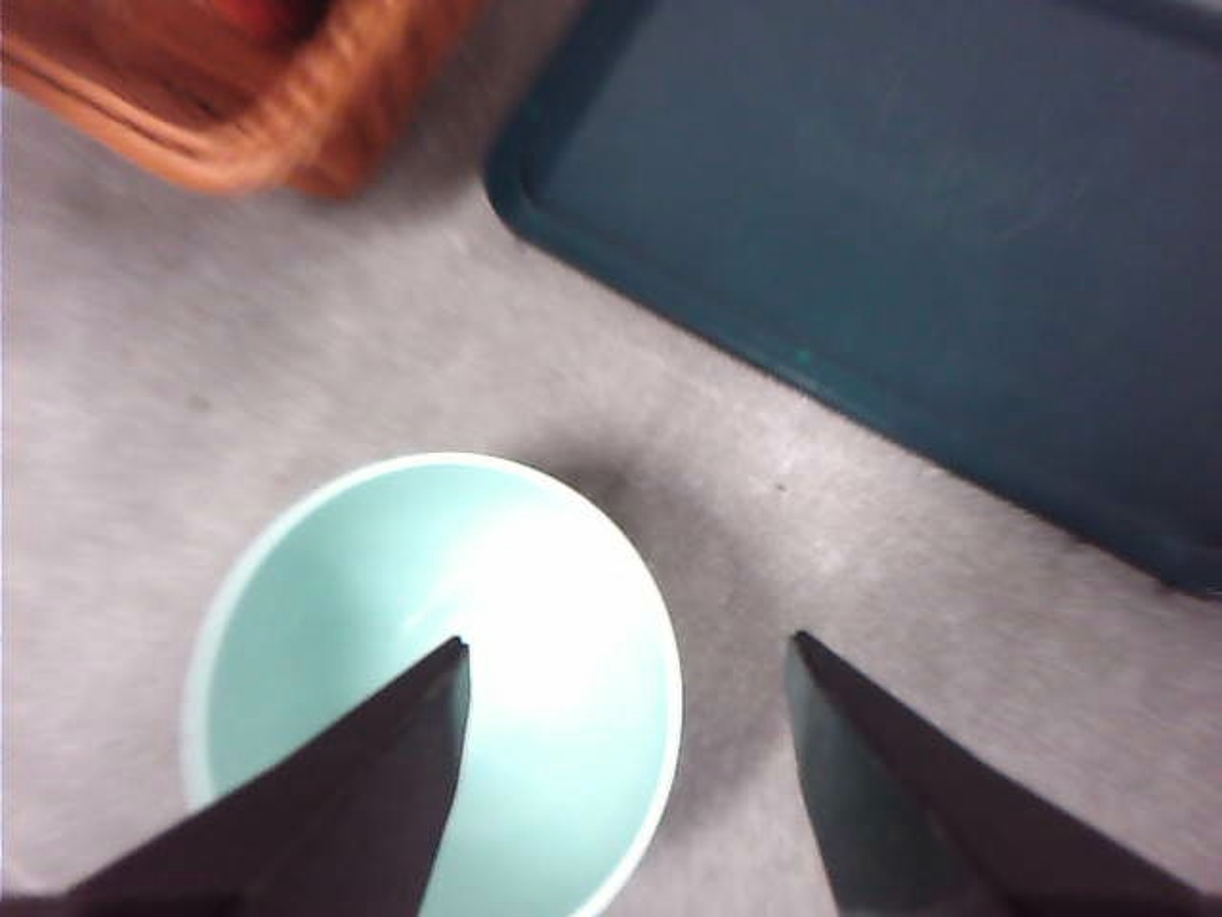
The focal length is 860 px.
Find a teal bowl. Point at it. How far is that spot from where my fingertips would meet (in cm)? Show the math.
Where the fingertips would meet: at (633, 662), depth ≈ 12.3 cm
Teal bowl: at (413, 553), depth ≈ 24.7 cm
Ahead = object depth − fingertip depth = 24.7 − 12.3 = 12.4 cm
Right of the fingertips ≈ -6.2 cm
Down from the fingertips ≈ -0.2 cm
Distance = √(ahead² + right² + down²) = √(12.4² + (-6.2)² + (-0.2)²) = 13.9 cm
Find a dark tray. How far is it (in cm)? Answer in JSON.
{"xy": [936, 209], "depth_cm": 26.0}
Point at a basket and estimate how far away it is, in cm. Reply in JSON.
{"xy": [329, 94], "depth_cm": 24.3}
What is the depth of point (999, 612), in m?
0.234
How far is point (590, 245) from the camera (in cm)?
27.6
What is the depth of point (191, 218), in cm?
31.5
